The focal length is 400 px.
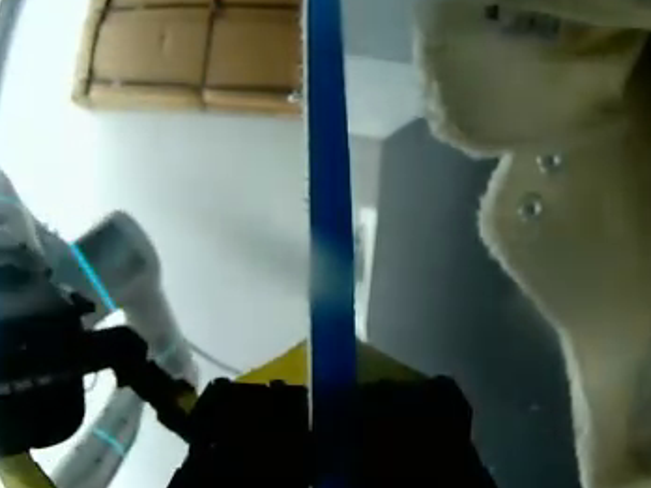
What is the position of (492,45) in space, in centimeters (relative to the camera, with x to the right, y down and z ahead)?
(4.8, -5.6, 9.6)

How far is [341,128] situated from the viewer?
0.262 ft

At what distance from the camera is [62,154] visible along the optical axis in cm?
143.4

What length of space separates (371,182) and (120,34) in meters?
1.213

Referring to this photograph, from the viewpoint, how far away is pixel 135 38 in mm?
1307

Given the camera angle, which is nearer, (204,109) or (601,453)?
(601,453)

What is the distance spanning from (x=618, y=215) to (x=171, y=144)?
1.584m

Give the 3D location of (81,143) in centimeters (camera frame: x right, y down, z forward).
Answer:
(-105.8, -40.7, 143.8)

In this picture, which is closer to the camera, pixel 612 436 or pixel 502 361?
pixel 612 436

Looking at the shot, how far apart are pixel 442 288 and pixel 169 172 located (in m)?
1.350

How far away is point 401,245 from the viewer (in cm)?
56.3

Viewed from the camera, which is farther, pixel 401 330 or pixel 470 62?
pixel 401 330

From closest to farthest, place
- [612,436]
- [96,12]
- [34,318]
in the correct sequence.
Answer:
1. [612,436]
2. [34,318]
3. [96,12]

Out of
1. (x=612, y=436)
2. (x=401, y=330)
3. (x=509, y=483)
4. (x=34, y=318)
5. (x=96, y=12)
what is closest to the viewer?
(x=612, y=436)

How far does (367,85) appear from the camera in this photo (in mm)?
390

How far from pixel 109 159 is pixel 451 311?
5.070ft

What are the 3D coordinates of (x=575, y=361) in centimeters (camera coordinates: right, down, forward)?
(9.0, 4.5, 11.9)

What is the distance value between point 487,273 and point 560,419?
0.476 ft

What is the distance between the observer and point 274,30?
132.2cm

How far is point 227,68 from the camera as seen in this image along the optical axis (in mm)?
1338

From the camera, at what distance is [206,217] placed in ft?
4.957

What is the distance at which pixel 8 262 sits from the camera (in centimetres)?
22.0

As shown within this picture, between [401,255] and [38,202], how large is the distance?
1667mm
